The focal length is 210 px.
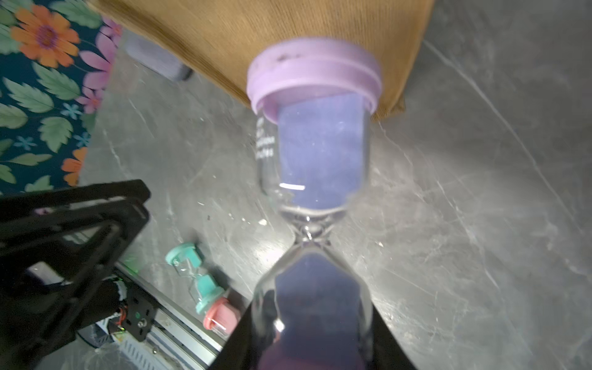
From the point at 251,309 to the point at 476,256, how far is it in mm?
278

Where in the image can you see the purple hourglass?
(319, 154)

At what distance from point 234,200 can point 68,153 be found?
508 mm

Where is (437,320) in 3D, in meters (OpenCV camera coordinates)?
(0.159, 0.157, 0.249)

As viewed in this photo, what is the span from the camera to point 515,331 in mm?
226

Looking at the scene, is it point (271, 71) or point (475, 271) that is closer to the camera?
point (271, 71)

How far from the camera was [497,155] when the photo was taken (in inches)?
9.55

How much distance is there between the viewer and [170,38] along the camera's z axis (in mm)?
141

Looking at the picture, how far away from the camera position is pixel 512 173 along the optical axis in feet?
0.778

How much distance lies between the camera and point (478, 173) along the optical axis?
0.247 m

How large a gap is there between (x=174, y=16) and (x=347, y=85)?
0.124 meters

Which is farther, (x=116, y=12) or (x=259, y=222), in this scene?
(x=259, y=222)

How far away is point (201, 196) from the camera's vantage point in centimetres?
36.8

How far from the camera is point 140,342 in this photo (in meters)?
0.372

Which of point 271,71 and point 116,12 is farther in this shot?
point 116,12

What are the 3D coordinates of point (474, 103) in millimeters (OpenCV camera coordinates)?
(208, -88, 253)

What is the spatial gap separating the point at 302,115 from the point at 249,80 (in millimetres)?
26

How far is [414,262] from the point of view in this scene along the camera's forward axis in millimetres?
260
